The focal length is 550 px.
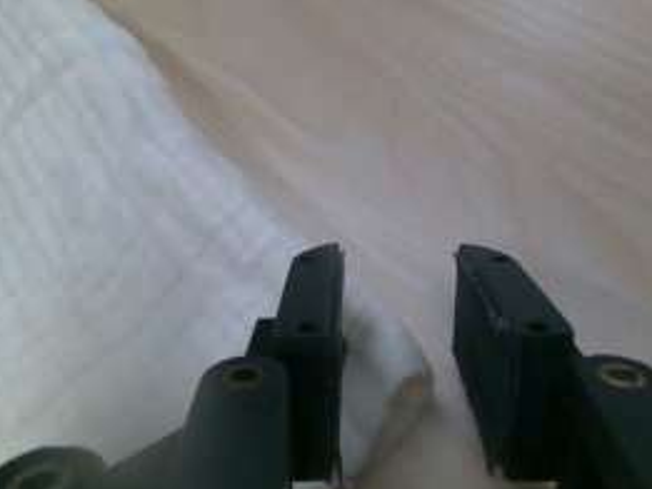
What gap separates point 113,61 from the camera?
0.188 m

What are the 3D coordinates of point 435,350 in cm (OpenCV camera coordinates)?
(2.2, 2.1, 10.6)

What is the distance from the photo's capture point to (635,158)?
12.2cm

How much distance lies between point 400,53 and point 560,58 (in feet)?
0.146

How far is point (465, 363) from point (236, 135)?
0.101m

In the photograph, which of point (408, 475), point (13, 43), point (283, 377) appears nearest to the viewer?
point (283, 377)

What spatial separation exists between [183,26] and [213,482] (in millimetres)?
179

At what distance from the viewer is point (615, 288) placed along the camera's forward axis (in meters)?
0.110

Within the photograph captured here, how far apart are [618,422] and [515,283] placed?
0.090 feet

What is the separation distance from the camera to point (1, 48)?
0.695ft

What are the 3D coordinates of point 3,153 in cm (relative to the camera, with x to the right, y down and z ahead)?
(-10.5, -3.0, 18.2)

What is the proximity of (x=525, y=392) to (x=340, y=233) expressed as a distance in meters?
0.072

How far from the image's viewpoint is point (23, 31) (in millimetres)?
212

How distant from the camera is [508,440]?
0.073 m

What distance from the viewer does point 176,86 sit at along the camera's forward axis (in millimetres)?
179

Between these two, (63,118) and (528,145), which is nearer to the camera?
(528,145)

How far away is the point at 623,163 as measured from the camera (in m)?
0.123

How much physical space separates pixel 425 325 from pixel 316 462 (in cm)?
5.2

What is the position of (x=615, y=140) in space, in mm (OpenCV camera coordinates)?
(69, -25, 126)

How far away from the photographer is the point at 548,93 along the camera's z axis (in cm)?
13.8

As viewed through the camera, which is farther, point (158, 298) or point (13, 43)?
point (13, 43)

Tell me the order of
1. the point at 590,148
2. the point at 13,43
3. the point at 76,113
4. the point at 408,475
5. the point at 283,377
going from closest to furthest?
the point at 283,377
the point at 408,475
the point at 590,148
the point at 76,113
the point at 13,43

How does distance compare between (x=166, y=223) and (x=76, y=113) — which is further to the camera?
(x=76, y=113)
